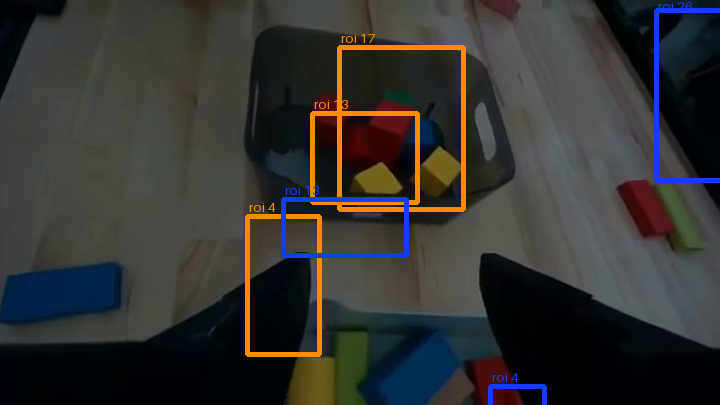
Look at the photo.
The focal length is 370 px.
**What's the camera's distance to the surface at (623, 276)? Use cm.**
34.8 centimetres

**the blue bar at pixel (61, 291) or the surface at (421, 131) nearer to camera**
the blue bar at pixel (61, 291)

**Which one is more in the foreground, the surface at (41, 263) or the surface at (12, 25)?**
the surface at (41, 263)

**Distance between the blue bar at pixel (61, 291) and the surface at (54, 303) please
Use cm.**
0.7 centimetres

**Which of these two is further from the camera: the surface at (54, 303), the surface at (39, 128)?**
the surface at (39, 128)

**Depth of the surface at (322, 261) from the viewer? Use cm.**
29.1 centimetres

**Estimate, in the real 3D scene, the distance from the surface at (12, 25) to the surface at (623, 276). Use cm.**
61.7 centimetres

